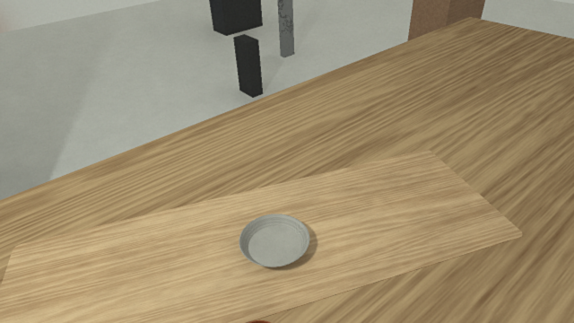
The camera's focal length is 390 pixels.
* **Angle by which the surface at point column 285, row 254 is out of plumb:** 90°
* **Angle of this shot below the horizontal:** 36°
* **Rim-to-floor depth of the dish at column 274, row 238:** 1.3 cm
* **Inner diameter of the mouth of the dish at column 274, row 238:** 9.2 cm
